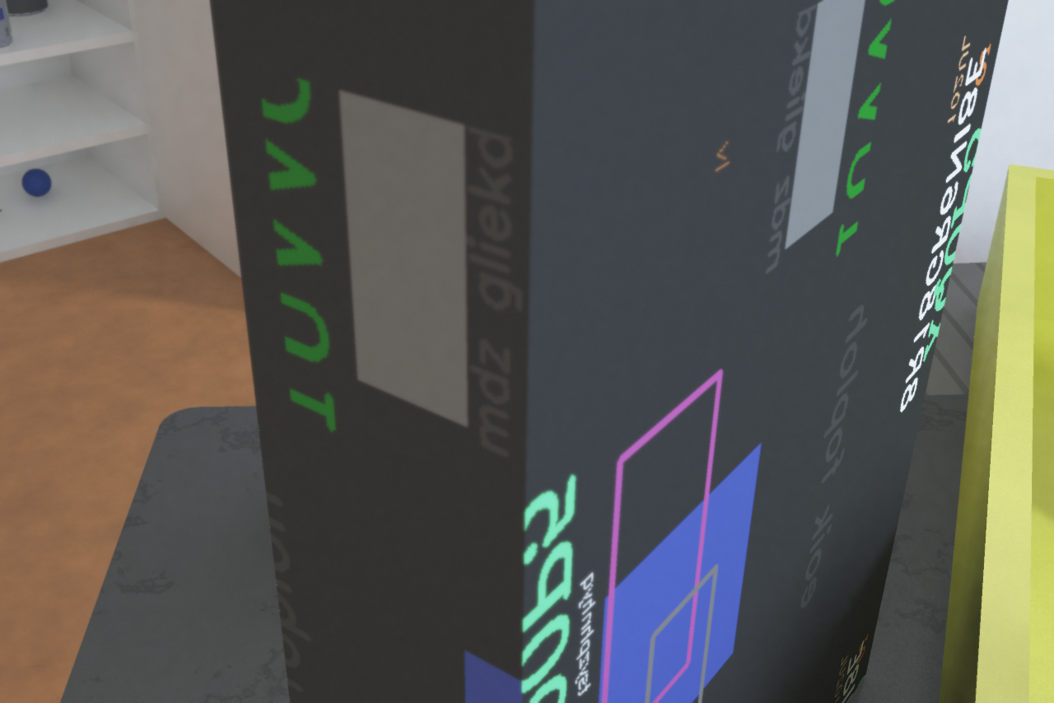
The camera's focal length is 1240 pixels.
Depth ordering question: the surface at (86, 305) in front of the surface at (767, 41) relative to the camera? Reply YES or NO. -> NO
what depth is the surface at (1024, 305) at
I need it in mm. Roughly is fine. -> roughly 467 mm
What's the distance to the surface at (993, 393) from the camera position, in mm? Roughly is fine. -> roughly 418 mm
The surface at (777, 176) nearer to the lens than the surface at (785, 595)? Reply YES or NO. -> YES
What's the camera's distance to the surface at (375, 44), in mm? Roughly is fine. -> roughly 154 mm
